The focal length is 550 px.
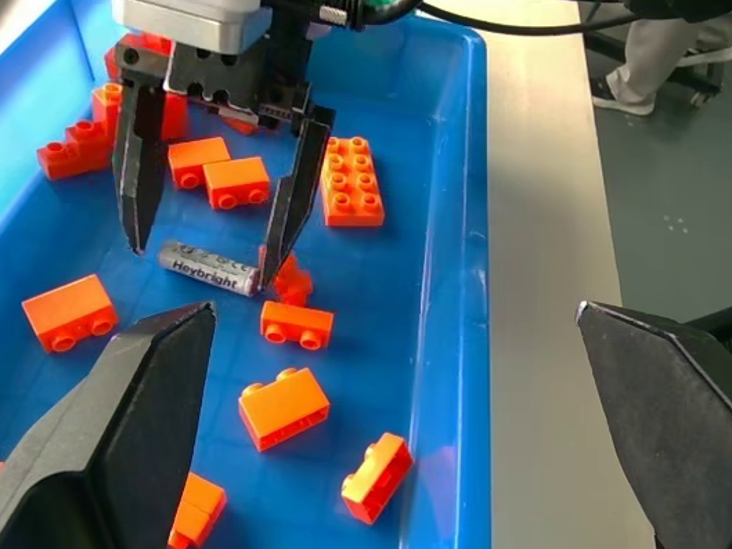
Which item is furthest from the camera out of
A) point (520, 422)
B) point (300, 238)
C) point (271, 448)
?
point (300, 238)

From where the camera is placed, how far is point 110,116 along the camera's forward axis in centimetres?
26.2

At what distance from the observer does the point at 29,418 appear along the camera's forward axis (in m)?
0.20

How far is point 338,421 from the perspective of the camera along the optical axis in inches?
8.49

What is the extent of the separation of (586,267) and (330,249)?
0.14 m

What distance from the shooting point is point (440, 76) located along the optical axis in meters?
0.33

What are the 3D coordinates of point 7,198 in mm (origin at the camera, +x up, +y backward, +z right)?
(35, -246, -164)

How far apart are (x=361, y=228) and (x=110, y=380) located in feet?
0.71

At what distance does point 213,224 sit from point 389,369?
0.362 ft

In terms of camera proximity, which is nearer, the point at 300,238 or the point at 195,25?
the point at 195,25

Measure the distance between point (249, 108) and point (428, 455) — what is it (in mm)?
140

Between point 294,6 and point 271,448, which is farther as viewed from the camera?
point 271,448

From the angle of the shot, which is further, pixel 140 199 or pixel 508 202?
pixel 508 202

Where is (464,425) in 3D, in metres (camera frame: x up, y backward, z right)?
(-0.046, -0.164, 0.030)

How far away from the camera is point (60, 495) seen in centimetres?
5.6

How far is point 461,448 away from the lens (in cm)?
16.0

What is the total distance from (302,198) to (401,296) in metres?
0.07

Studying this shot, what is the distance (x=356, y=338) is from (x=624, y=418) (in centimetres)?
16.3

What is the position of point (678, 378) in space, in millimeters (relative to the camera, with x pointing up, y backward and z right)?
(-14, -72, 41)

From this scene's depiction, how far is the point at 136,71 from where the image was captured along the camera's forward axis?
199 millimetres

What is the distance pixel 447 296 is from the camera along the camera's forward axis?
8.55 inches

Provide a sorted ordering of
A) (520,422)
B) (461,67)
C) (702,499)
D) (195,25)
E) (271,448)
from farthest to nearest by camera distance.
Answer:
(461,67), (520,422), (271,448), (195,25), (702,499)

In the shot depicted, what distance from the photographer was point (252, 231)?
0.27m
